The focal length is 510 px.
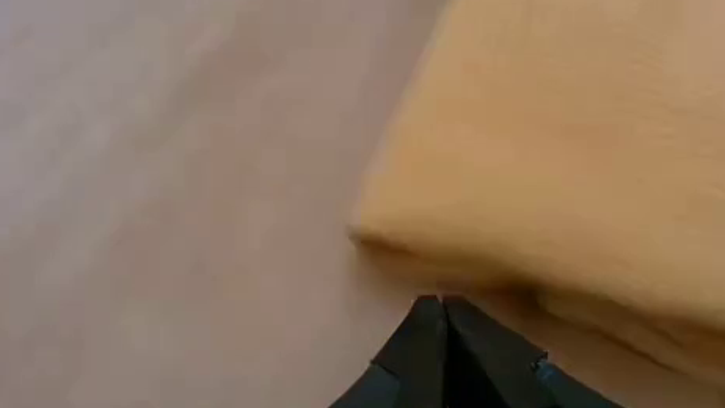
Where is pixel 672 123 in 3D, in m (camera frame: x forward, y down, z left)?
(0.118, -0.019, -0.074)

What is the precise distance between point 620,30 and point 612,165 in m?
0.044

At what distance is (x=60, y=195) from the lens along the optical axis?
12.7 centimetres

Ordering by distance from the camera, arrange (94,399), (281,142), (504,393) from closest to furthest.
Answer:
(504,393) < (94,399) < (281,142)

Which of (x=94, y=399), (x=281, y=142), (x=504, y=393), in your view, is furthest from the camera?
(x=281, y=142)

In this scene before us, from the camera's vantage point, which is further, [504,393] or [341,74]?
[341,74]

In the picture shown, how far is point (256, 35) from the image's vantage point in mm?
168

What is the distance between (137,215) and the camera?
0.415 feet

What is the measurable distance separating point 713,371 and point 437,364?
75 millimetres

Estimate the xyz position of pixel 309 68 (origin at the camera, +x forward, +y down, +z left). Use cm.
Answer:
(16.2, -4.2, 1.6)

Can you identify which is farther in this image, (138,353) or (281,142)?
(281,142)

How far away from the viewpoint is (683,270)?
100 millimetres

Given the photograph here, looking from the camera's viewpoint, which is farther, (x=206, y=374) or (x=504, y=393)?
(x=206, y=374)

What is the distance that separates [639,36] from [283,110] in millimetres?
99

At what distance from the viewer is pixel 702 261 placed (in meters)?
0.101

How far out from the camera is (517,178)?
113 millimetres

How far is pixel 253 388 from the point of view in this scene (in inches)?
4.17

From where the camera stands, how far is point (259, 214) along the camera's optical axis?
0.130 metres

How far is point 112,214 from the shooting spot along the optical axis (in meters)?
0.126

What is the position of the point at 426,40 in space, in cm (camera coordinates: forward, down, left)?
(17.7, -5.6, -2.2)

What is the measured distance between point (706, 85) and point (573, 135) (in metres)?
0.039

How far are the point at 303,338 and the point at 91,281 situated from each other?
0.162 ft
